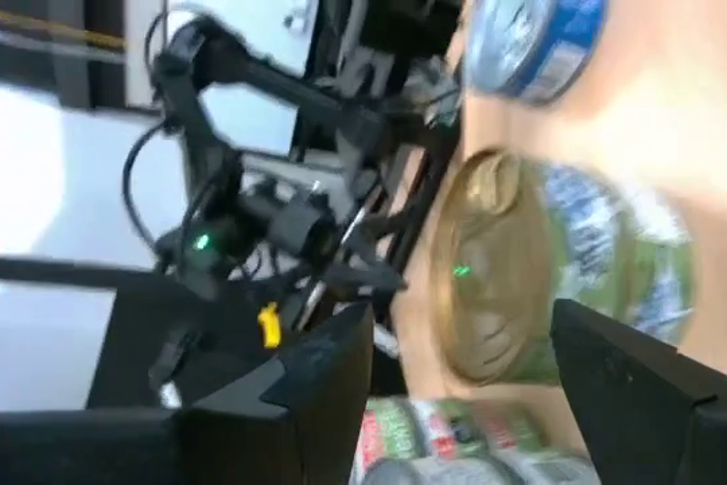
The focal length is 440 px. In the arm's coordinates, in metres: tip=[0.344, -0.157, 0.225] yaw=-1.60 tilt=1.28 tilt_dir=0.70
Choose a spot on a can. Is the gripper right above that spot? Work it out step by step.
Can: pixel (533, 35)
Spot straight below the gripper: (709, 349)
Offset right in the picture ≈ -0.018 m
Offset up in the picture ≈ 0.146 m
Picture right, in the arm's axes = (cos(yaw), sin(yaw)) = (cos(-1.60), sin(-1.60)) = (-0.029, -1.000)
Picture up, in the arm's axes = (-sin(yaw), cos(yaw)) = (1.000, -0.029)
Move = offset right × picture right + offset up × picture up = -0.018 × (-0.029, -1.000) + 0.146 × (1.000, -0.029) = (0.147, 0.014) m
Goal = tip + move = (0.344, -0.157) + (0.147, 0.014) = (0.491, -0.143) m
Distance to move = √(0.147² + 0.014²) = 0.148 m
Lined up (within 0.02 m)? 0.148 ≥ 0.02, so no
